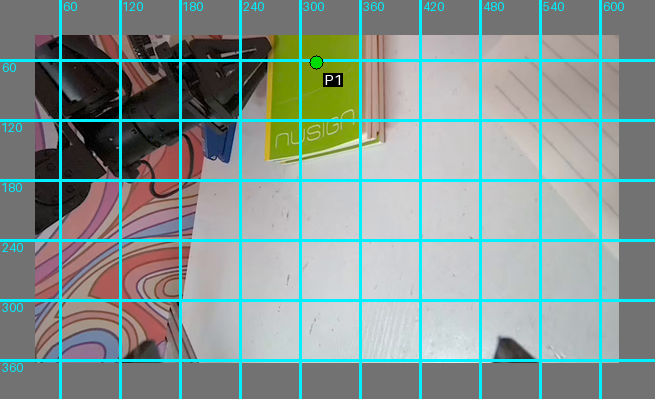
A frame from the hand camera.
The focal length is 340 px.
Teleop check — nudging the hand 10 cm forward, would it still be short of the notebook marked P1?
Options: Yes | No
Yes
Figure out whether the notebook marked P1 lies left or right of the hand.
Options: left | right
left
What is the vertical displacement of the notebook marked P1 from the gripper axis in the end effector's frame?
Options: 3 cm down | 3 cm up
3 cm up
